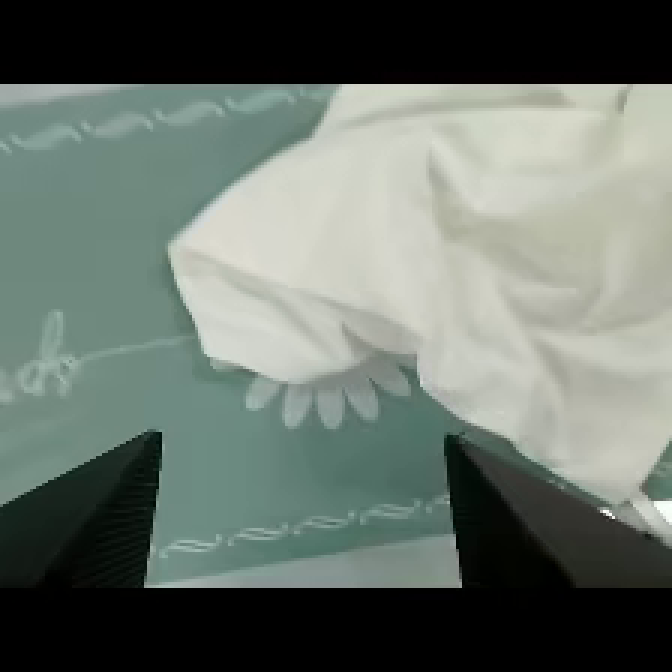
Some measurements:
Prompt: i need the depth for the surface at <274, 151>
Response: 35 cm

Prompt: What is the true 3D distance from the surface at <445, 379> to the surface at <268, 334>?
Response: 9 cm

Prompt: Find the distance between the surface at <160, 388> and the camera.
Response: 36 cm

